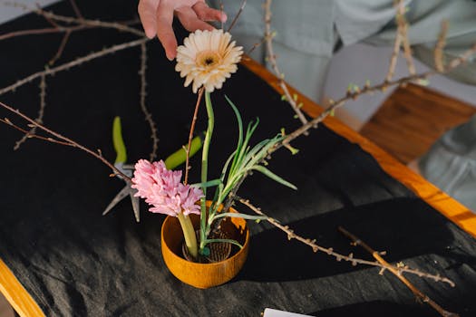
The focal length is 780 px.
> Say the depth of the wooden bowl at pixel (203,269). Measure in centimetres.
roughly 110.7 centimetres
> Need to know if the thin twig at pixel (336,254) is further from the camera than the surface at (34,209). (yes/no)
no
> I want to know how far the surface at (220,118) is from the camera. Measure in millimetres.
roughly 1487 millimetres
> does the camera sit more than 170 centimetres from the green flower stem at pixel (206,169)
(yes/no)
no
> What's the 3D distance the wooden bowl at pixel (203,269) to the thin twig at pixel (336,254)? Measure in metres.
roughly 0.192 metres
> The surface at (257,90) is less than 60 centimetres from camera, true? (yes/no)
no
